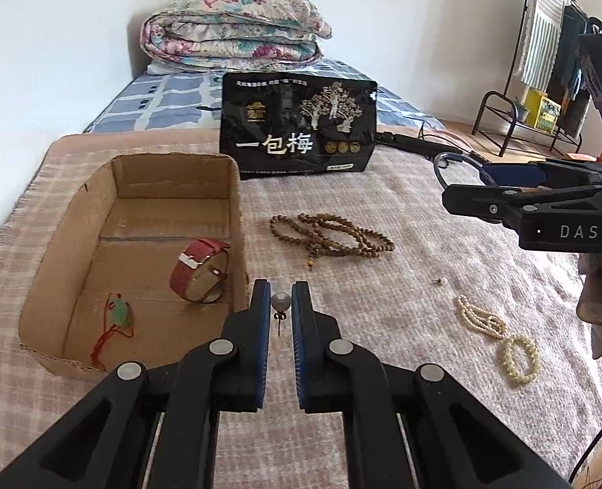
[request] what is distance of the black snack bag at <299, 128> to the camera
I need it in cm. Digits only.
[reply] 39.7
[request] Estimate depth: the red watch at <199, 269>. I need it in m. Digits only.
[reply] 0.223
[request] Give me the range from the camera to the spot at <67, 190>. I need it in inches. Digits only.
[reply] 13.2
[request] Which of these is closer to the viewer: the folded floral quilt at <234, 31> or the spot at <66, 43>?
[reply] spot at <66, 43>
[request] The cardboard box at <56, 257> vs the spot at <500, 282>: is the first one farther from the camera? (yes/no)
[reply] No
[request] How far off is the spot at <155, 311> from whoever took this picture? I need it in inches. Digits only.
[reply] 9.3
